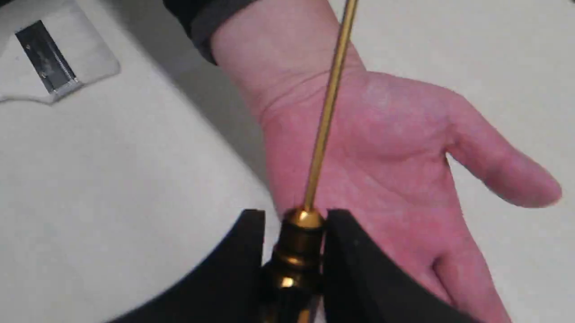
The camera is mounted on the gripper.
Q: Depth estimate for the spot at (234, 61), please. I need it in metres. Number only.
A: 0.198
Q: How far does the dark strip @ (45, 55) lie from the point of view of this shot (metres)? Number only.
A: 0.389
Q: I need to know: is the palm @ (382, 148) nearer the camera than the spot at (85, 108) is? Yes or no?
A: Yes.
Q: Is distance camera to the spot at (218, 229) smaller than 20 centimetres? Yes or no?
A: No.
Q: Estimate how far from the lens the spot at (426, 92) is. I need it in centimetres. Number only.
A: 17.3
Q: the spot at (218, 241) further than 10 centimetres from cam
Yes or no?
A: Yes.
